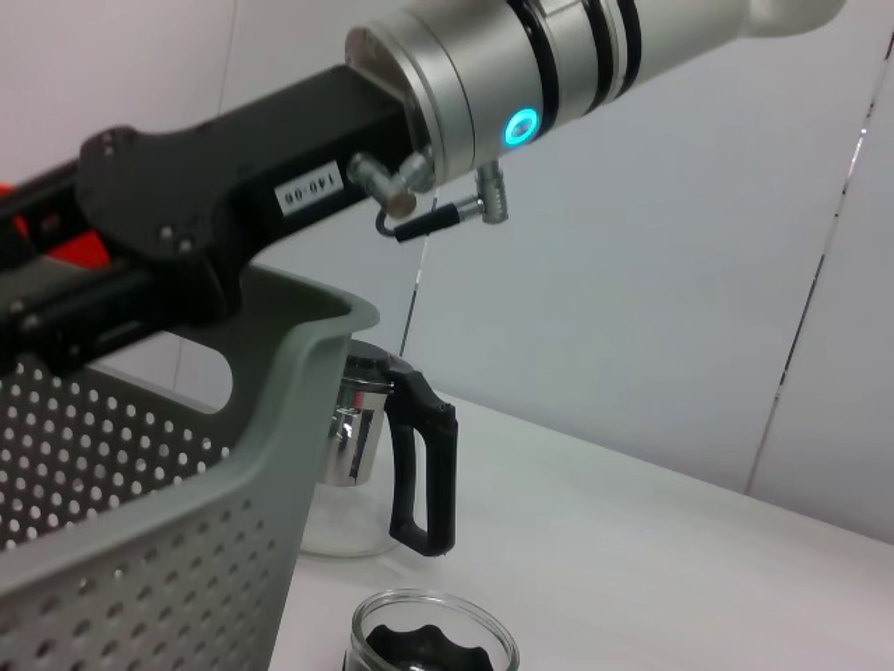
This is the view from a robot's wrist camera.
> how big is the black handle at <414, 406> lengthwise
(Unit: millimeters) Just the number.
107
> For this image, determine the depth of the black handle at <414, 406>. (Unit: millimeters) Just the number.
492
